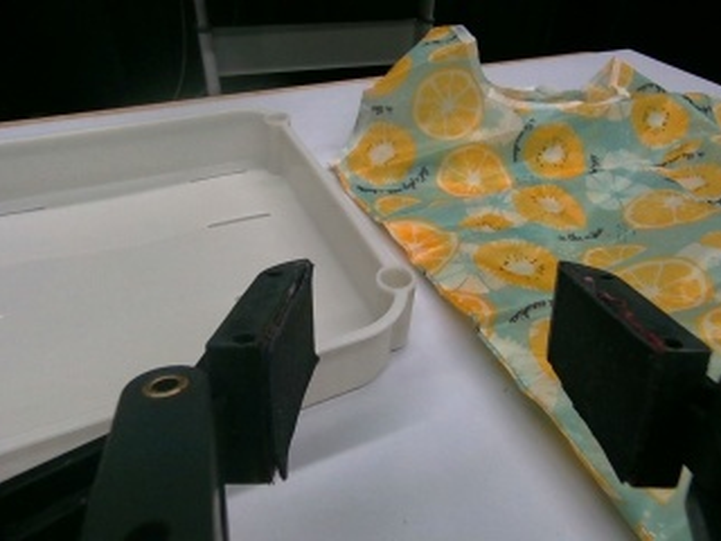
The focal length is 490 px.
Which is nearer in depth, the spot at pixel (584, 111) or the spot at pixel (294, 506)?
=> the spot at pixel (294, 506)
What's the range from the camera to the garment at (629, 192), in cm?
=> 29.6 centimetres
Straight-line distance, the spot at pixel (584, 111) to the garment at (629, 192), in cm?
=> 8.2 centimetres
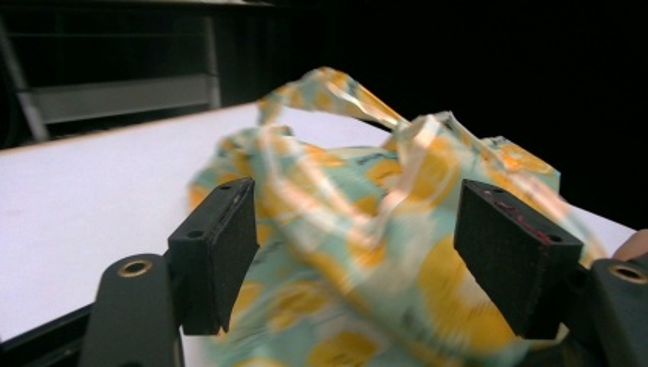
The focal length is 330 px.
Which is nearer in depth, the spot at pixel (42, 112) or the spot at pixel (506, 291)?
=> the spot at pixel (506, 291)
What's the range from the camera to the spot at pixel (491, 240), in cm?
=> 8.6 centimetres
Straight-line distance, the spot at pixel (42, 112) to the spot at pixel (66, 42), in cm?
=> 31.7 centimetres
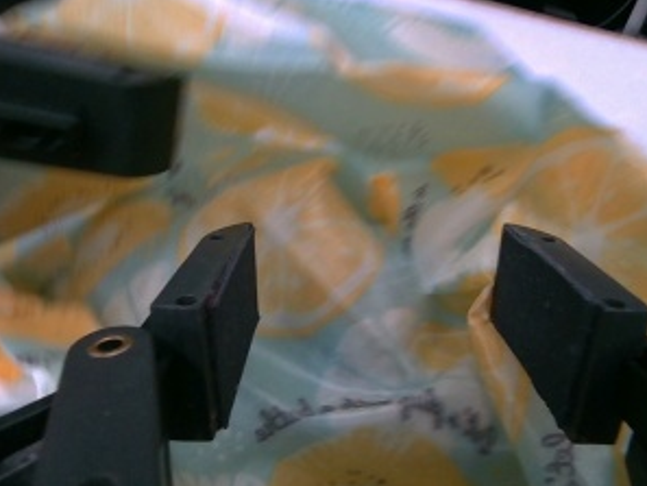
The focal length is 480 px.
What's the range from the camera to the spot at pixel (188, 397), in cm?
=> 7.0 centimetres
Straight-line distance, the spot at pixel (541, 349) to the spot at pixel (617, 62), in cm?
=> 33.4 centimetres
